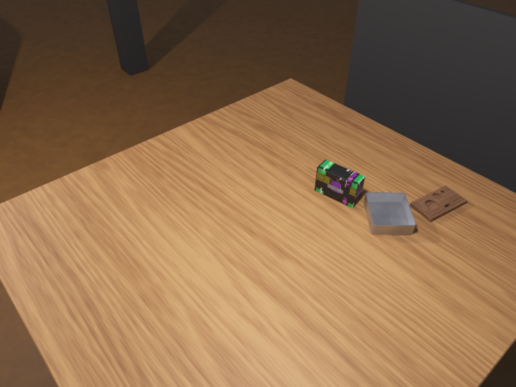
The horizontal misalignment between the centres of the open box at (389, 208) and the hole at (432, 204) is 113 mm.
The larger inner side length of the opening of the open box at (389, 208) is 103 mm.
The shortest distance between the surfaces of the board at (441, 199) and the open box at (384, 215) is 14 mm.
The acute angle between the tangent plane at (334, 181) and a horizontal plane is 90 degrees.
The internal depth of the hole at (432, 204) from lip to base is 6 mm.
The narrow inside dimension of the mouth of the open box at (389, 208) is 88 mm.
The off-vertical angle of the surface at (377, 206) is 90 degrees.
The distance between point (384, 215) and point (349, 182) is 113 mm.
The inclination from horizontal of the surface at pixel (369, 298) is 0 degrees.
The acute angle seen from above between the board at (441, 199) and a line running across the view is 31 degrees.
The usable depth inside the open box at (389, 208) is 28 mm.
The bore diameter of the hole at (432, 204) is 32 mm.
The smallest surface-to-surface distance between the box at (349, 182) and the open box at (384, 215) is 11 mm.
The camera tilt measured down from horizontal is 42 degrees.
